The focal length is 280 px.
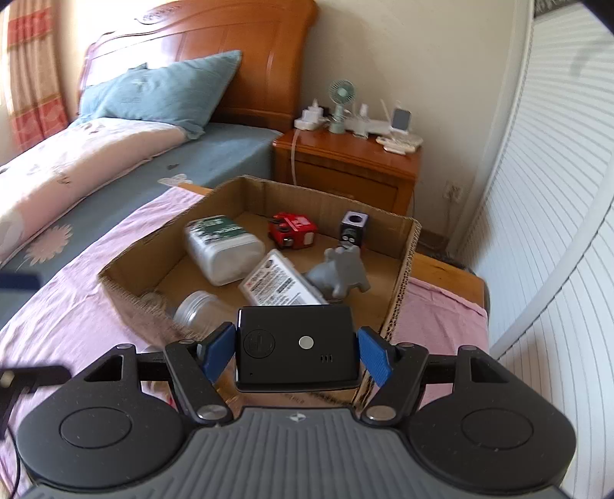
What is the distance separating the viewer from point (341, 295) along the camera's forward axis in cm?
23.4

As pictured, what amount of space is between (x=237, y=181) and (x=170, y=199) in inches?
6.42

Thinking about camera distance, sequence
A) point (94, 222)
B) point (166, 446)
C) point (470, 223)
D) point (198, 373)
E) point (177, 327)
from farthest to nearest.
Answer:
point (470, 223) > point (94, 222) > point (177, 327) > point (198, 373) > point (166, 446)

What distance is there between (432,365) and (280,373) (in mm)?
65

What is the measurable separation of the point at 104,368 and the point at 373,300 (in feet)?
0.88

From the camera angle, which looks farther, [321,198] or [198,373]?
[321,198]

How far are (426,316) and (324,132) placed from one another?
0.85 metres

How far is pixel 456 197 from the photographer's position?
1.10 m

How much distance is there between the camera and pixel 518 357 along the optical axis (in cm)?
41.0

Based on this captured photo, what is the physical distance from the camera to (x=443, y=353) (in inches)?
10.34

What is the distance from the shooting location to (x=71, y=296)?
287mm

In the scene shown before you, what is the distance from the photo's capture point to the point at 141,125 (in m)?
0.80

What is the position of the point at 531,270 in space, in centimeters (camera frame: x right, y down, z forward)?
(55.1, 1.5, 50.6)

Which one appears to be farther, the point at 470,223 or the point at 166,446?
the point at 470,223

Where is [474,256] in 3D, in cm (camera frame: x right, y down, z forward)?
(70.1, -2.8, 98.1)

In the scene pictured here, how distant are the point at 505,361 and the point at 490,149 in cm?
86.3

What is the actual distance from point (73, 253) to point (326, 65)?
110.1 centimetres

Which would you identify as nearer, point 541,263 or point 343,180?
point 541,263

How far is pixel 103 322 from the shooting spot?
0.27 meters

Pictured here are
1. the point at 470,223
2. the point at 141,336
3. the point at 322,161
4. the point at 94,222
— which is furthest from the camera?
the point at 470,223

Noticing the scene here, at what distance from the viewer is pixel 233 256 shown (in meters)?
0.28

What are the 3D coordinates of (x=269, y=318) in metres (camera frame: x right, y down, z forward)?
(-0.013, 0.026, 0.136)

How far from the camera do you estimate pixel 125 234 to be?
0.38 m
